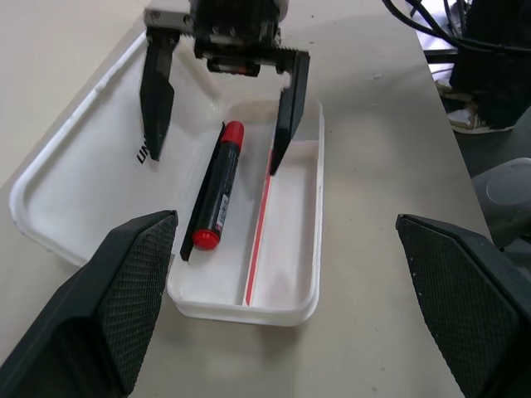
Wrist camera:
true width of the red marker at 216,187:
16 mm
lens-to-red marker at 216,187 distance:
230 mm
